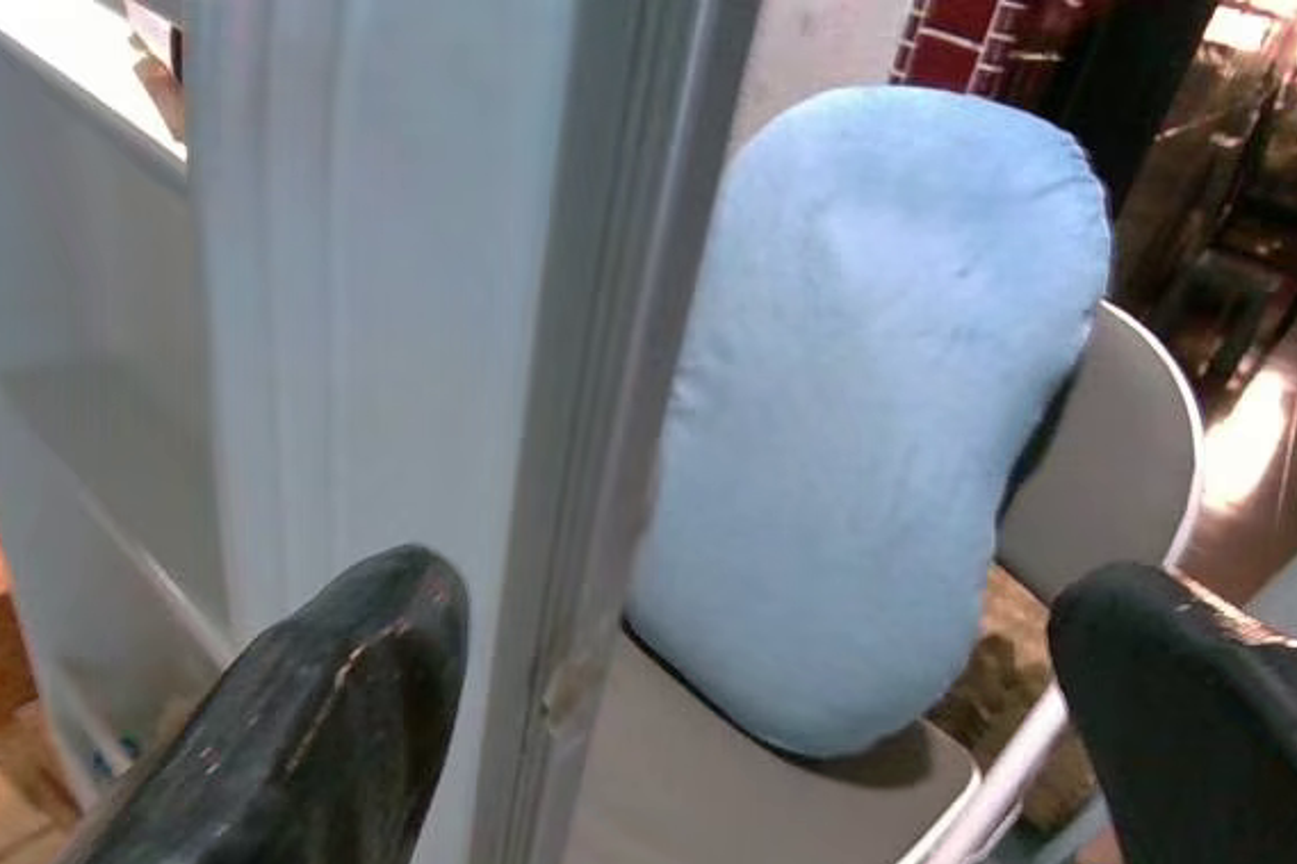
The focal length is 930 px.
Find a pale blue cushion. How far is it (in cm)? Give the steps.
Position in the image: (901, 290)
Opposite edges: (749, 729), (961, 96)
Size in the image = √((961 - 749)² + (729 - 96)²) = 668 px
Physical size ≈ 46.7 cm
Depth = focal length · physical size / size in the image = 930 · 46.7 / 668 = 65.0 cm
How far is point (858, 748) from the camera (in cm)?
65.6
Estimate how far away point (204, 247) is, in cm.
22.2
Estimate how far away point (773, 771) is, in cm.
66.8
